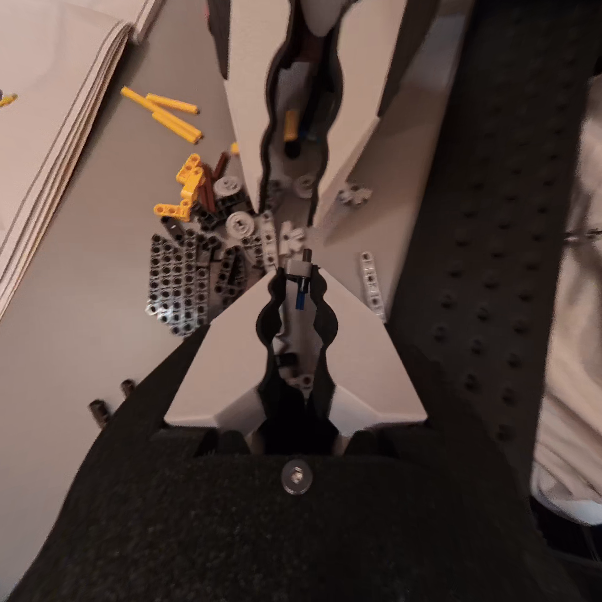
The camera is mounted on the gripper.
Assess if the spot at pixel [529, 157] is at a larger distance from the camera than the spot at pixel [20, 412]. Yes or no? yes
How far does the spot at pixel [529, 157] sit from the spot at pixel [571, 385] in centimeters? No need to be exact. 16 cm
The spot at pixel [437, 47]: less than 40 cm from camera? Yes or no? yes
camera to the spot at pixel [88, 241] distance pls
Give it in centimeters. No need to be exact. 18 cm
Depth check: is the spot at pixel [571, 385] in front of the spot at pixel [392, 540] from the camera's point of view? Yes or no? no
